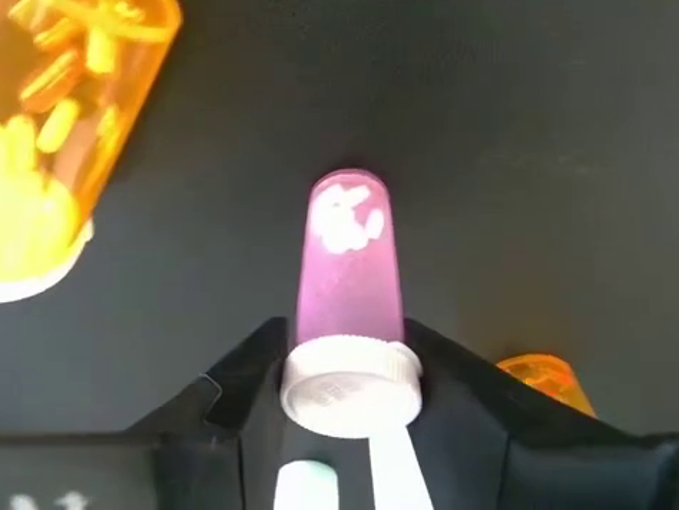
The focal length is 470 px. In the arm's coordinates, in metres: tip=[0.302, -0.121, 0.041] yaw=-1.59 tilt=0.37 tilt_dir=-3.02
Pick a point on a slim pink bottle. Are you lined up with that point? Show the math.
Slim pink bottle: at (347, 287)
Spot straight below the gripper: (343, 337)
Gap right in the picture ≈ 0.000 m
Gap up in the picture ≈ 0.019 m
Picture right, in the arm's axes = (cos(yaw), sin(yaw)) = (cos(-1.59), sin(-1.59)) = (-0.019, -1.000)
Picture up, in the arm's axes = (-sin(yaw), cos(yaw)) = (1.000, -0.019)
Move = gap right × picture right + gap up × picture up = 0.000 × (-0.019, -1.000) + 0.019 × (1.000, -0.019) = (0.019, 0.000) m
Target = tip + move = (0.302, -0.121) + (0.019, 0.000) = (0.321, -0.121) m
Distance to move = √(0.019² + 0.000²) = 0.019 m
Lined up (within 0.02 m)? 0.019 < 0.02, so yes
